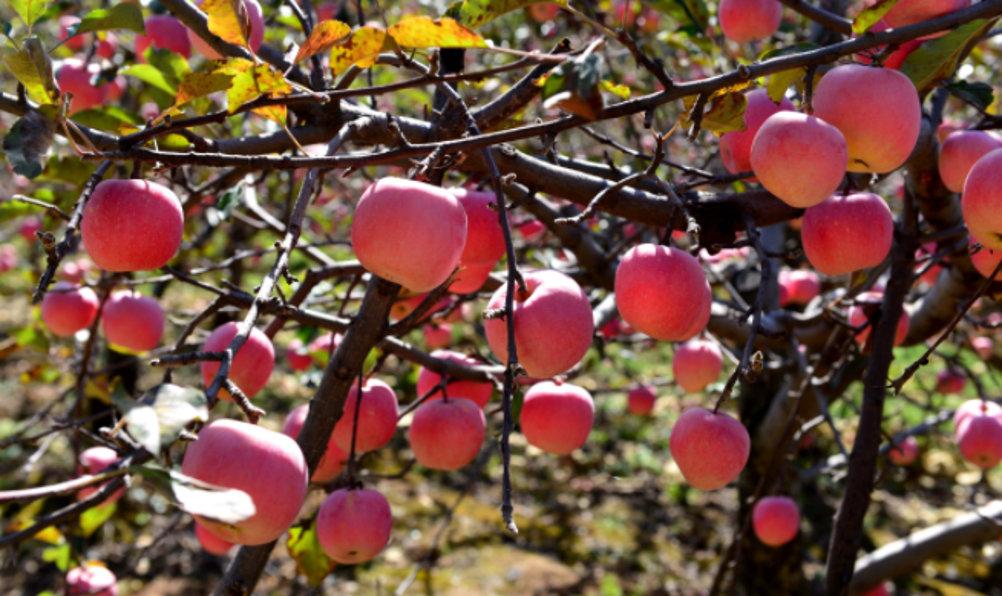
Looking at this picture, how long is the yellow leaf @ 434,34? Answer in cm. Leave out the unit. Answer: 6.5
Would a ruler show the apple in shade @ 252,477 as wider than 20 centimetres? Answer: no
How long does the green leaf @ 199,495 measure from end to end? Answer in cm. Leave out the unit. Answer: 6.9
Camera distance of the yellow leaf @ 434,34? Answer in cm. Leave out the unit. Answer: 64.6
Could you estimate how far the green leaf @ 199,495 is from the camera? Answer in cm. Leave out the unit. Answer: 52.3
